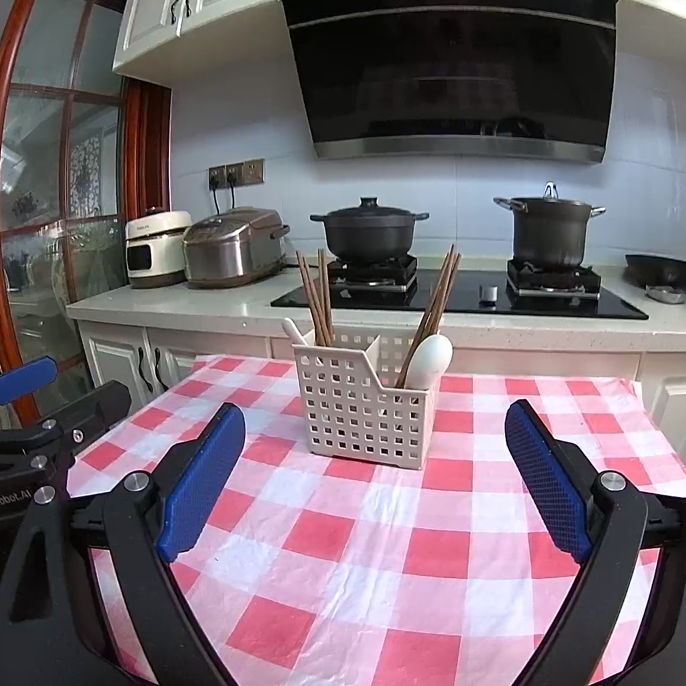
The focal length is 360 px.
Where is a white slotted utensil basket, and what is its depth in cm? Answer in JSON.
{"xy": [355, 417], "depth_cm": 38.8}
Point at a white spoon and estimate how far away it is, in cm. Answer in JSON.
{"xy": [430, 361], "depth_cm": 34.4}
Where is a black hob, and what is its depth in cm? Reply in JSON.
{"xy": [463, 300], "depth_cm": 73.8}
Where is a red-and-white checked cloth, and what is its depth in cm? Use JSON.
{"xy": [322, 571], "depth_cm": 25.3}
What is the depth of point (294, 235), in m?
1.257
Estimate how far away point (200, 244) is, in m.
0.903
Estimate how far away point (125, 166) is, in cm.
115.4
